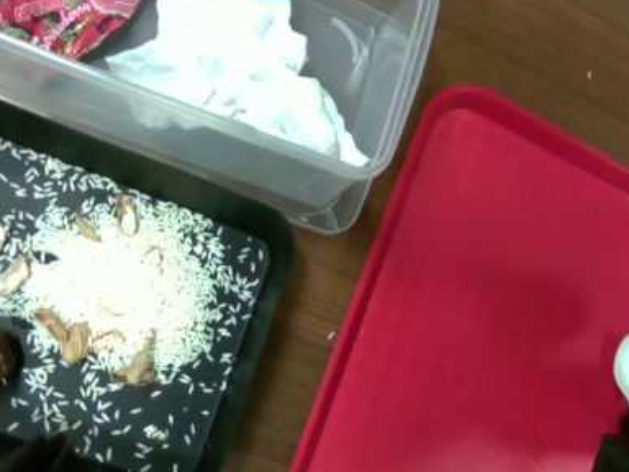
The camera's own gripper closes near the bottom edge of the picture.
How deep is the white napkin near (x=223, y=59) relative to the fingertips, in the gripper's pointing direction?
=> 29.7 centimeters or so.
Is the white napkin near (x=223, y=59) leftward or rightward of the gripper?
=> From what I can see, left.
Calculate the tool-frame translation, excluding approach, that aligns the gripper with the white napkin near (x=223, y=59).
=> It's 7.5 centimeters left and 4.5 centimeters up.
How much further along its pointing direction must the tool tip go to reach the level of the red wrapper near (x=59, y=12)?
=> Approx. 31.8 centimeters.
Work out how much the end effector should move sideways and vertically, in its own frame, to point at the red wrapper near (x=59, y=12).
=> Go 18.5 centimeters left and 7.4 centimeters up.
